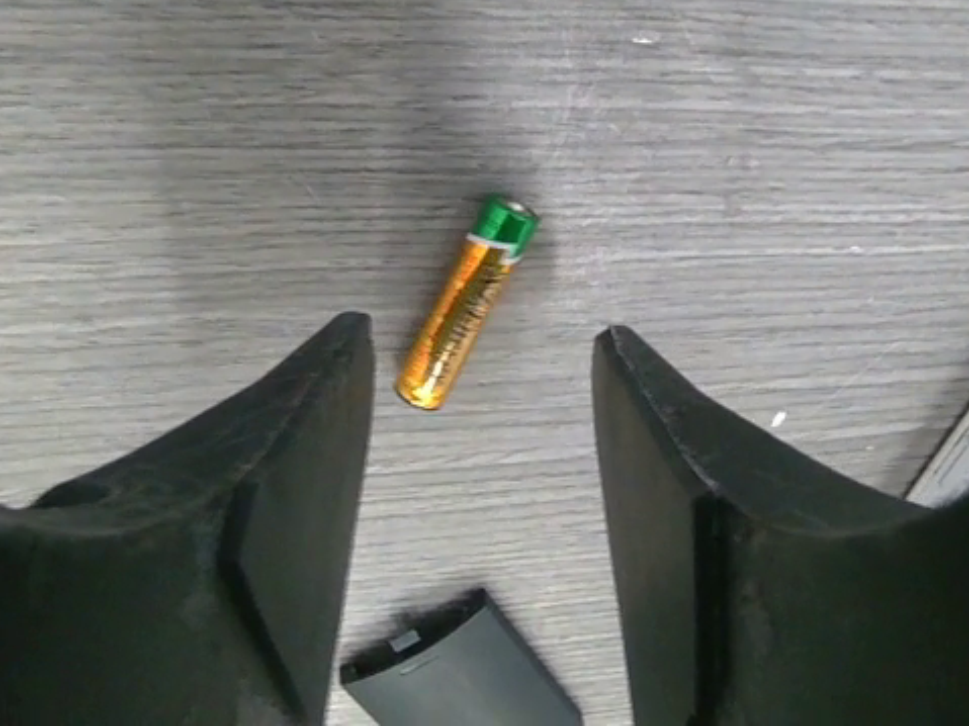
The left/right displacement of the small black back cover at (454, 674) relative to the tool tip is 0.7 cm left.
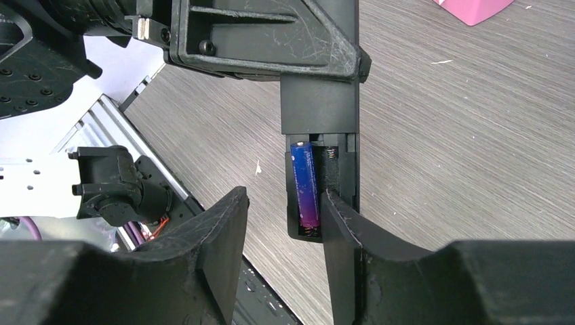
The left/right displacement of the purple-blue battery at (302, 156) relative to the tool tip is 1.0 cm right.
